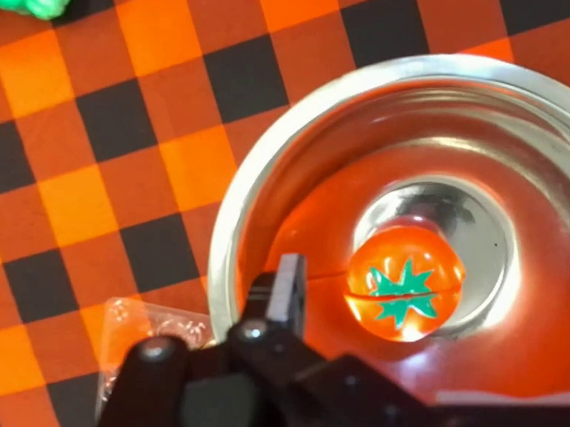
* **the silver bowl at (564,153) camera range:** 22.3 cm
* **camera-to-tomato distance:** 26.4 cm
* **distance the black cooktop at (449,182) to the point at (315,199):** not in view
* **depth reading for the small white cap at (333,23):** no small white cap in this image
